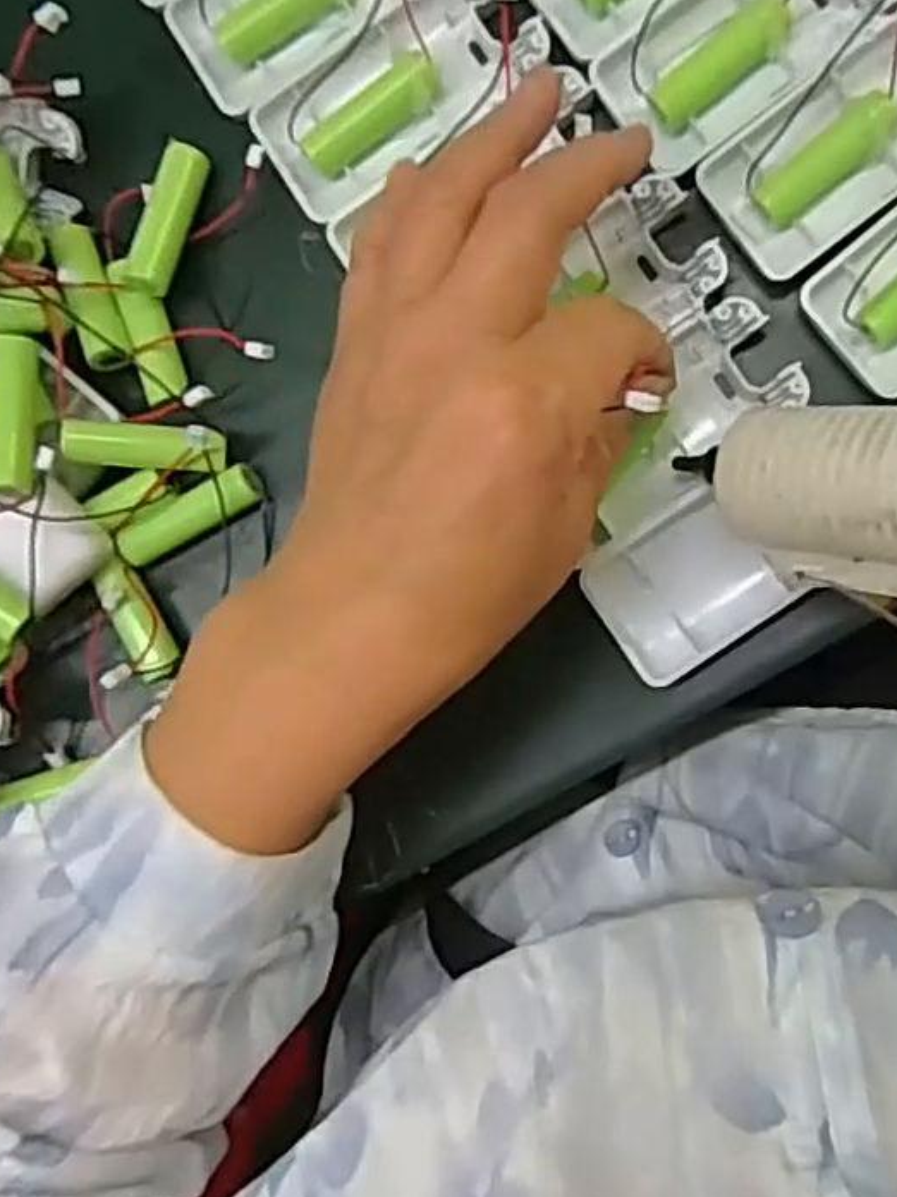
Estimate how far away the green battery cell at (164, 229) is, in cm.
34.5
